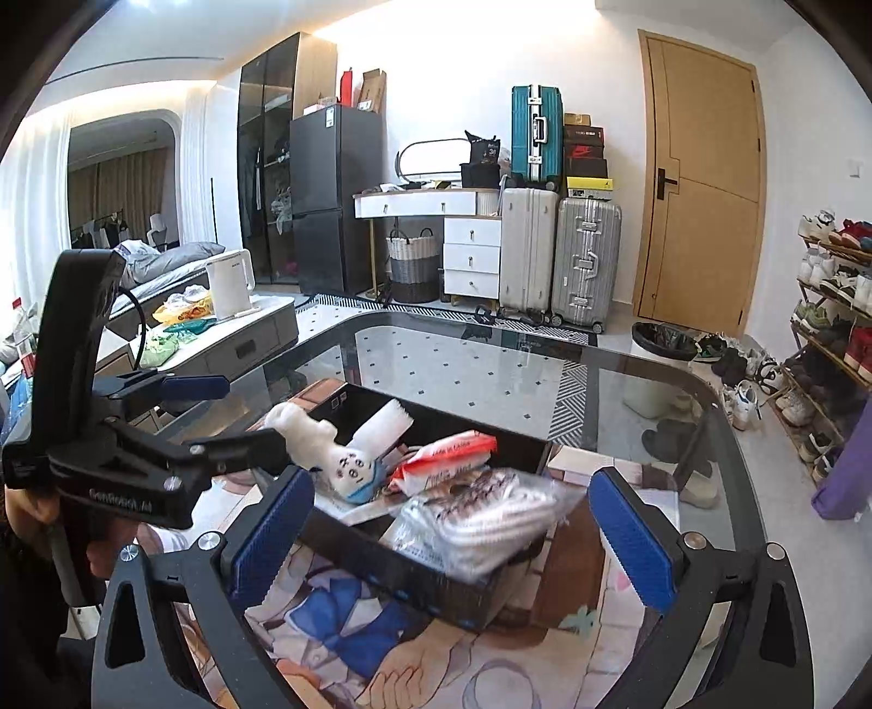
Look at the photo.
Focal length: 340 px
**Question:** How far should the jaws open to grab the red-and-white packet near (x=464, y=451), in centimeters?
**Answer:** 2.3 cm

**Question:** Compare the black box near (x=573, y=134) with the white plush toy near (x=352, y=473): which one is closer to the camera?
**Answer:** the white plush toy

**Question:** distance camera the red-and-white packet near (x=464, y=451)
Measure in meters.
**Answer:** 0.198 m

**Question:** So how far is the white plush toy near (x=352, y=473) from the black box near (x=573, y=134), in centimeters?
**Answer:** 203.7 cm

